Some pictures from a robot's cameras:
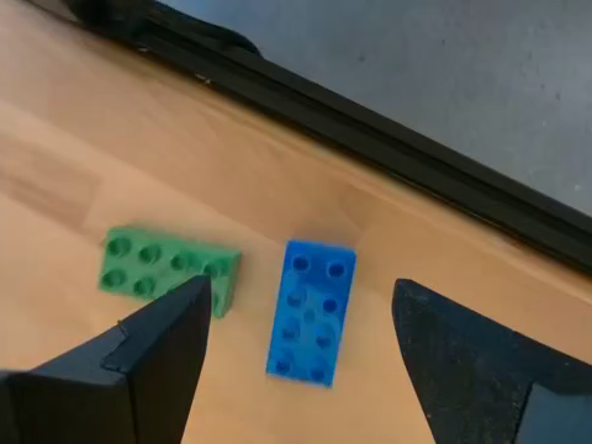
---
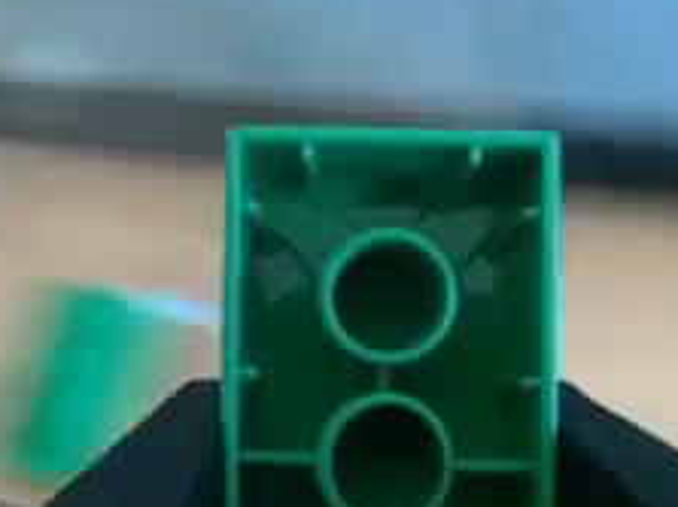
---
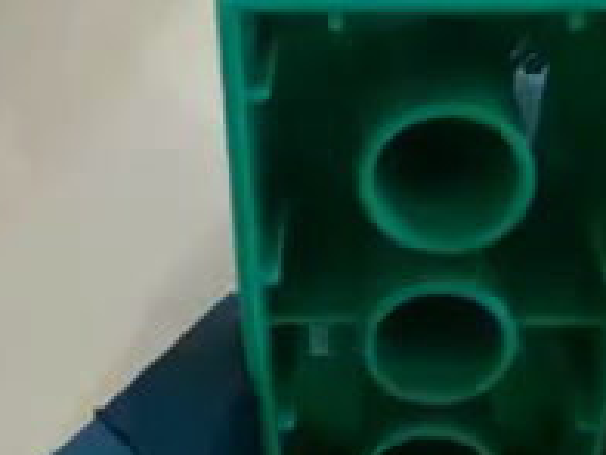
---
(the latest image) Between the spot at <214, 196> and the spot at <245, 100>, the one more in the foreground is the spot at <245, 100>.
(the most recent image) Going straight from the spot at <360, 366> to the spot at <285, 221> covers fifteen millimetres.
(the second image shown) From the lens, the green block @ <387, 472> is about ninety-five millimetres away.
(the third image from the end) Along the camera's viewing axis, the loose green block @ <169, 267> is two hundred nine millimetres out.
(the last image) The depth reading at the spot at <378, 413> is eighty-nine millimetres.
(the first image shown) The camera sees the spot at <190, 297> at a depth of eighty-seven millimetres.
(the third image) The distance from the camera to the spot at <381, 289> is seventy-eight millimetres.
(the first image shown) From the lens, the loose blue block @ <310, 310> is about one hundred ninety-nine millimetres away.
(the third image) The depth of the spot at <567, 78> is seventy-six millimetres.
